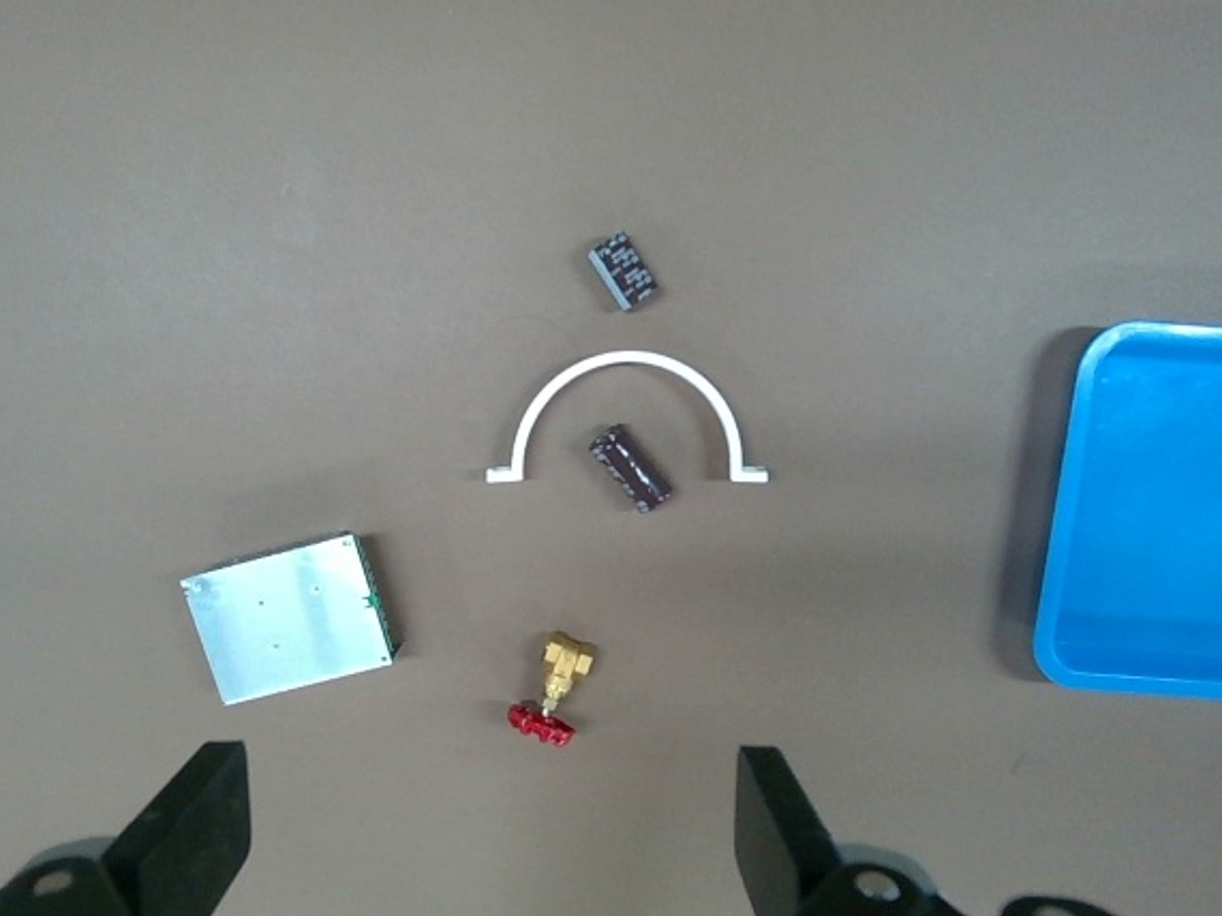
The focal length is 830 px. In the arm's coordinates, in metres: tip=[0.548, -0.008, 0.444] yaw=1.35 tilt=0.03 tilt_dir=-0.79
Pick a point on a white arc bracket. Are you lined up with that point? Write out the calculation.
White arc bracket: pixel (506, 474)
Spot straight below the gripper: (539, 495)
Gap right in the picture ≈ -0.023 m
Gap up in the picture ≈ 0.018 m
Picture right, in the arm's axes = (cos(yaw), sin(yaw)) = (cos(1.35), sin(1.35)) = (0.219, 0.976)
Picture up, in the arm's axes = (-sin(yaw), cos(yaw)) = (-0.976, 0.219)
Move = gap right * picture right + gap up * picture up = -0.023 * (0.219, 0.976) + 0.018 * (-0.976, 0.219) = (-0.023, -0.019) m
Target = tip + move = (0.548, -0.008) + (-0.023, -0.019) = (0.525, -0.027) m
Length of the move = sqrt((-0.023)^2 + (-0.019)^2) = 0.030 m
Lined up (within 0.02 m)? 0.030 >= 0.02, so no
